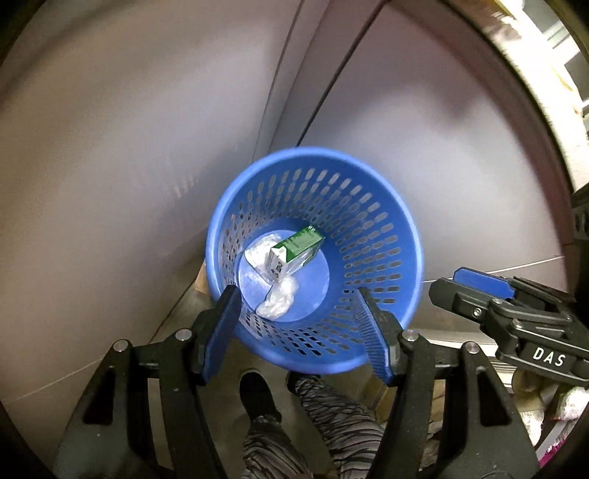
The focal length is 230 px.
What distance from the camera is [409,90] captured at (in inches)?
6.88

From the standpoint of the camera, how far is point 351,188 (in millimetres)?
307

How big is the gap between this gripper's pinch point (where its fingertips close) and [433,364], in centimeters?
8.9

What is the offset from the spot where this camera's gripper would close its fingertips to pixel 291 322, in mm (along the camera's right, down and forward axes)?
(-7, 131, 273)

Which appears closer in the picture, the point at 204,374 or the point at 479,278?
the point at 204,374

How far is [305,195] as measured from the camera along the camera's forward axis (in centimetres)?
34.8

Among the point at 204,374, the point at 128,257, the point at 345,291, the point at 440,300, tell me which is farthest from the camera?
the point at 345,291

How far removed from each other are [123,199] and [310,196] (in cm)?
26.7

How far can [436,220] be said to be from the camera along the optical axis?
28.6 centimetres

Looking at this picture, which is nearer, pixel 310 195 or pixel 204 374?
pixel 204 374

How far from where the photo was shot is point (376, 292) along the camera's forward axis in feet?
1.005

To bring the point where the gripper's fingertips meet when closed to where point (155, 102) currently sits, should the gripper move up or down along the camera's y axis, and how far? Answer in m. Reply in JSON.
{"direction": "up", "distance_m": 0.113}

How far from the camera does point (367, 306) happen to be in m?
0.095

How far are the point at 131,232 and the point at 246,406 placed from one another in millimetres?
720

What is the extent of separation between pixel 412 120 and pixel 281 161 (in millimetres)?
159

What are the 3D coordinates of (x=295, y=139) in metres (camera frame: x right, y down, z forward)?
(0.000, -0.152, 0.347)

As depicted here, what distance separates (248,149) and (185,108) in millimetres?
185

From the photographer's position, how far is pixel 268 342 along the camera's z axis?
0.218 m

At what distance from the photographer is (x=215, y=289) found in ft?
0.647

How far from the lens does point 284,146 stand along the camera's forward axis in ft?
1.223

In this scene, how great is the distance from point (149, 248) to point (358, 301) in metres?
0.225

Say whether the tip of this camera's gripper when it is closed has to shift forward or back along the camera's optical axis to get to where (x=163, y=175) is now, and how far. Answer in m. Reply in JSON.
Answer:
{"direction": "forward", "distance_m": 0.033}

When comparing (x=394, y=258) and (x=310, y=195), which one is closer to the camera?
(x=394, y=258)

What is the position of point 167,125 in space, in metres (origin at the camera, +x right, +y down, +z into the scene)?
(-0.088, -0.075, 0.126)

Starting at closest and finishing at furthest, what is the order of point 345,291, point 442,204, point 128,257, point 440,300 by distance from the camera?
point 440,300
point 128,257
point 442,204
point 345,291

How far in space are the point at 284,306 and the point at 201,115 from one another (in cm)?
33.9

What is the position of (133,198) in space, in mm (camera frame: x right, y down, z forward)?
(-125, -27, 143)
